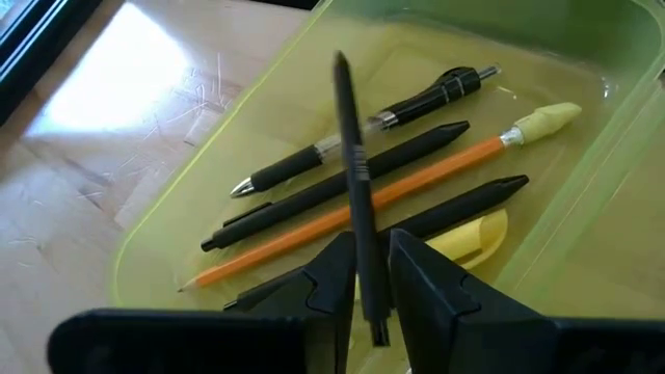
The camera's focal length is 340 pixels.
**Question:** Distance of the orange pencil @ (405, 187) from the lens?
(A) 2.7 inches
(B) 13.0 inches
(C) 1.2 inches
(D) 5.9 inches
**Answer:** (D) 5.9 inches

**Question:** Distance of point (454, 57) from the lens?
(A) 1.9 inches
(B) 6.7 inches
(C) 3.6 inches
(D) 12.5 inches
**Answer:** (B) 6.7 inches

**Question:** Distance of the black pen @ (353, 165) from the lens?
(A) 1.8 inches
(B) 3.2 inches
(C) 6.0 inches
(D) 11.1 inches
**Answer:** (C) 6.0 inches

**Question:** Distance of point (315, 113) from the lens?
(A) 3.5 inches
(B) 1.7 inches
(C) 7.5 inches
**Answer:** (C) 7.5 inches

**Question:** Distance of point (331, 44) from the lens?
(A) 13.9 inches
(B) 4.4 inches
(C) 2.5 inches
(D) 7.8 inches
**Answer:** (D) 7.8 inches

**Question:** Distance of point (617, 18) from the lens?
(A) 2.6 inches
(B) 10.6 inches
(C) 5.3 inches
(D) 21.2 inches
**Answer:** (C) 5.3 inches

